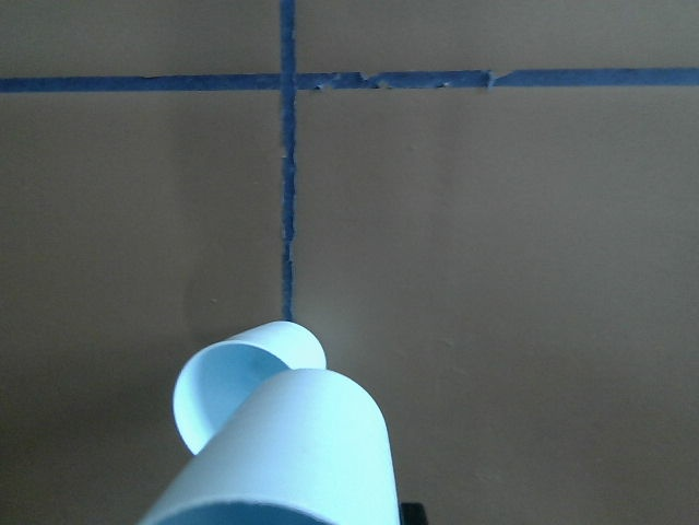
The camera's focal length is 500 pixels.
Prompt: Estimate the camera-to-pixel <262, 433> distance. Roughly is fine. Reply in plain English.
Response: I'd estimate 0.13 metres.

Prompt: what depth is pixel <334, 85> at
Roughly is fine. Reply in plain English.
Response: Roughly 0.32 metres.

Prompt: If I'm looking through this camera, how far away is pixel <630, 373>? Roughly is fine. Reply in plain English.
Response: It's 0.31 metres away.

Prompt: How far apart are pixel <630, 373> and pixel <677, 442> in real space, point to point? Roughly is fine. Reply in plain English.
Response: Roughly 0.05 metres in a straight line.

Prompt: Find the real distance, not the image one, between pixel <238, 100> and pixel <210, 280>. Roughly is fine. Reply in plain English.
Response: Roughly 0.12 metres in a straight line.

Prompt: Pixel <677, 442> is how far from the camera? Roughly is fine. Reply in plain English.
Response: Roughly 0.31 metres.

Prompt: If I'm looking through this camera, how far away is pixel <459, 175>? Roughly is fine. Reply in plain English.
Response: The camera is 0.31 metres from pixel <459, 175>.

